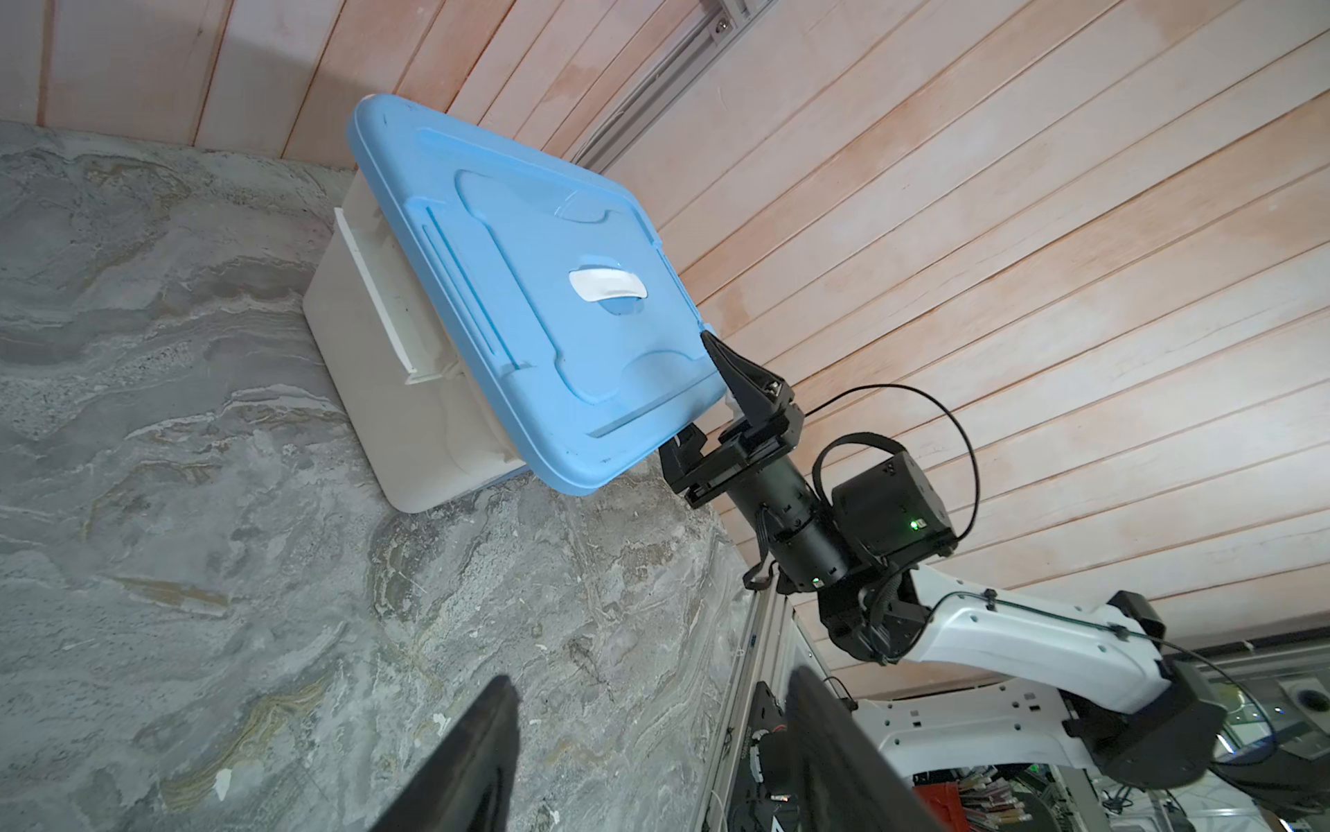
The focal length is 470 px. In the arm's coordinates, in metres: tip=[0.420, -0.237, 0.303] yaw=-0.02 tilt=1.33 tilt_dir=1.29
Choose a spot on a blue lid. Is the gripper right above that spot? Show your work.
Blue lid: at (528, 240)
Going straight down, the gripper lands at: (227, 821)
Gap right in the image ≈ -0.020 m, after correcting for the viewing angle (in raw pixels, the point is right of the landing spot)
Gap up in the image ≈ 0.272 m
Image right, in the arm's axes = (cos(yaw), sin(yaw)) = (cos(-0.02), sin(-0.02)) = (1.000, -0.020)
Image up, in the arm's axes = (-sin(yaw), cos(yaw)) = (0.020, 1.000)
Move = gap right × image right + gap up × image up = -0.020 × (1.000, -0.020) + 0.272 × (0.020, 1.000) = (-0.015, 0.272) m
Target = tip + move = (0.420, -0.237) + (-0.015, 0.272) = (0.405, 0.035) m
Length of the move = √((-0.015)² + 0.272²) = 0.272 m
Lined up (within 0.02 m)? 0.272 ≥ 0.02, so no
